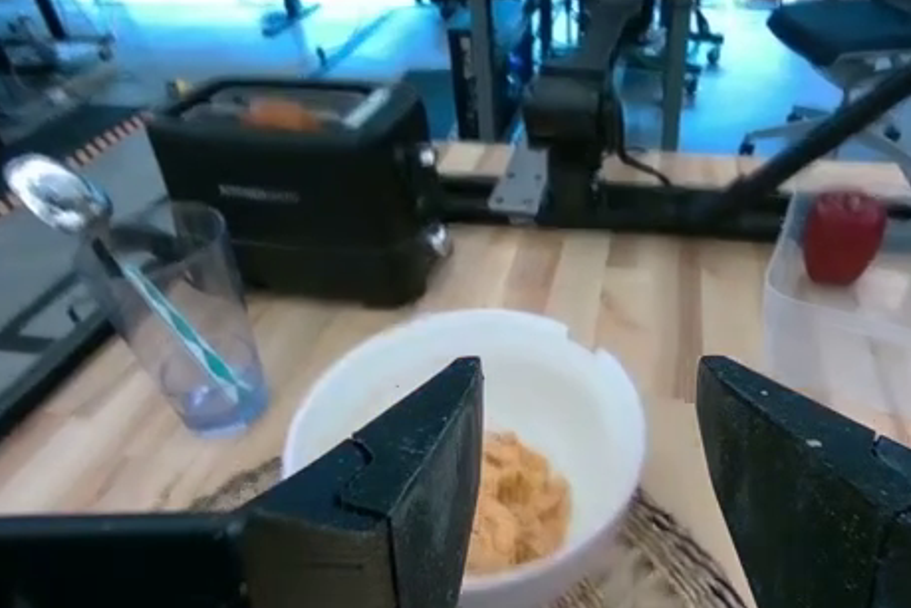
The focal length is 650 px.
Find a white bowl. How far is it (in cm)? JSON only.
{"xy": [558, 394], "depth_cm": 39.8}
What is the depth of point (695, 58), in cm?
364.6
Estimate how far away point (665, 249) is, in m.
0.64
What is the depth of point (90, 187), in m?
0.41
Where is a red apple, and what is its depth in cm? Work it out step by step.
Pixel: (846, 225)
Endpoints: (826, 283), (857, 191)
Apparent size = sqrt((857 - 826)^2 + (283 - 191)^2) = 97 px
Actual size: about 8.2 cm
Distance = focal length * actual size / apparent size = 650 * 8.2 / 97 = 54.9 cm
